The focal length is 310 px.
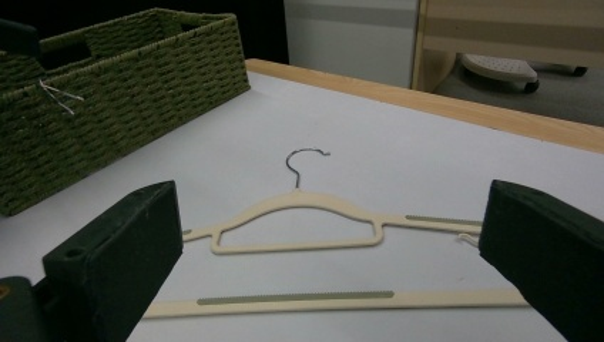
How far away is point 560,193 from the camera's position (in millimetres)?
280

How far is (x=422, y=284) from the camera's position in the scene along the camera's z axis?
0.229 metres

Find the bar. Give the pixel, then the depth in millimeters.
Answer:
(297, 297), 232 millimeters

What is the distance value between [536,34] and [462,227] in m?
1.241

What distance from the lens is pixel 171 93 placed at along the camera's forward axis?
438mm

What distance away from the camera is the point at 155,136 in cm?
44.3

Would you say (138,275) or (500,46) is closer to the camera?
(138,275)

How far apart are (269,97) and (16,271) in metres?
0.377

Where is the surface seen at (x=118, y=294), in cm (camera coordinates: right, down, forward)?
(-3.8, 2.6, 6.4)

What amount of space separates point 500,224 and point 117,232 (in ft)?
0.309

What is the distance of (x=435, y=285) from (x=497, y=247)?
0.161 m

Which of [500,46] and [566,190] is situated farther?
[500,46]

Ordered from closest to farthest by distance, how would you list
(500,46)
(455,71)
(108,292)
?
(108,292)
(500,46)
(455,71)

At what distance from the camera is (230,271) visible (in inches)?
10.13

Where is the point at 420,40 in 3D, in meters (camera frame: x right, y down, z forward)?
(0.538, -0.586, 1.389)

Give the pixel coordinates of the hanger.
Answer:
(299, 228)

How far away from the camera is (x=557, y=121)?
0.397 m

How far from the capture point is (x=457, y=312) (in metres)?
0.209

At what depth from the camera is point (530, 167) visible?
310mm
